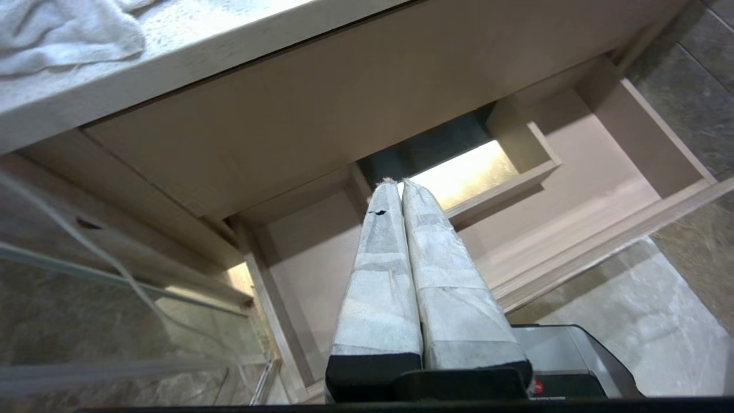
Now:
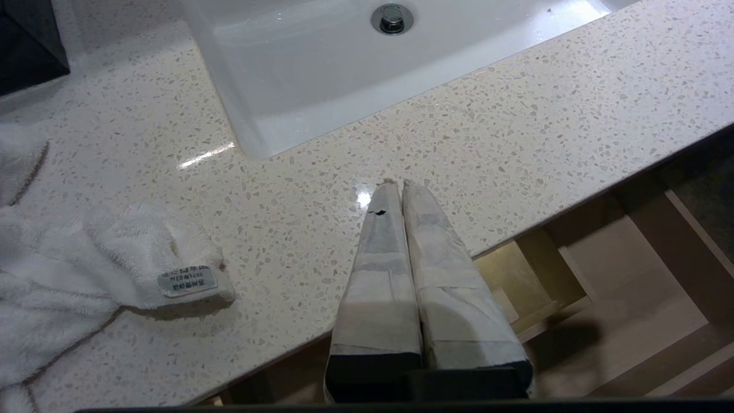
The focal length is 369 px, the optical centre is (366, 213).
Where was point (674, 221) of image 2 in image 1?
[629, 107]
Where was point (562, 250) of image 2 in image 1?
[532, 126]
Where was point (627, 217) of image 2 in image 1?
[593, 115]
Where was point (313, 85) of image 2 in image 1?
out of view
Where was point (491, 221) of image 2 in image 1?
out of view
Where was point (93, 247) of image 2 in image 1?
out of view
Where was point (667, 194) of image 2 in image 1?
[623, 82]
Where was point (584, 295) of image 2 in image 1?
[548, 159]
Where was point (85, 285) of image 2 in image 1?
out of view
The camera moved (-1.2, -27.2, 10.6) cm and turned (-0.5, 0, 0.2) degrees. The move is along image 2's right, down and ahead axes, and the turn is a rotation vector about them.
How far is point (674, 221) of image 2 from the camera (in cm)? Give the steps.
Match in image 1: (629, 107)
Lens distortion: small
With the camera's turn undone = (629, 107) rotated by (0.5, 0, -0.2) degrees = (629, 103)
Disparity in y = 103 - 221 = -118 px
Pixels from centre = 103 - 213 = -110 px
Depth = (focal length * move down - pixels from centre * move ahead) / disparity = (369 * (-27.2) - (-110) * 10.6) / (-118) = (-10036.8 - (-1166)) / (-118) = -8870.8 / (-118) = 75.2 cm
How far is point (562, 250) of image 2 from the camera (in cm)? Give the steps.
Match in image 1: (532, 126)
Lens distortion: small
With the camera's turn undone = (532, 126) rotated by (0.5, 0, -0.2) degrees = (532, 122)
Disparity in y = 122 - 250 = -128 px
Pixels from centre = 122 - 213 = -91 px
Depth = (focal length * move down - pixels from centre * move ahead) / disparity = (369 * (-27.2) - (-91) * 10.6) / (-128) = (-10036.8 - (-964.6)) / (-128) = -9072.2 / (-128) = 70.9 cm
